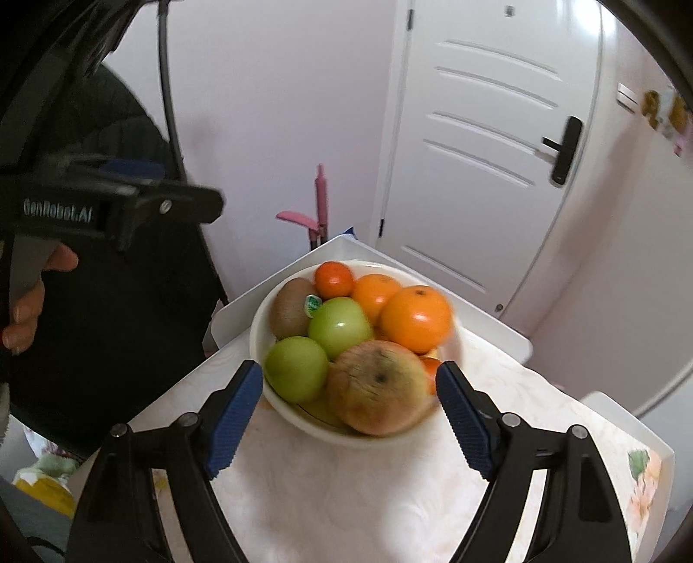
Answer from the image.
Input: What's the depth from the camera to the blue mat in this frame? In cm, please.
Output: No blue mat in this image.
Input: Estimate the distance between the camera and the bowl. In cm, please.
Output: About 17.3 cm.
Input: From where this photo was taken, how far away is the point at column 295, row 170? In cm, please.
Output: About 77.3 cm.
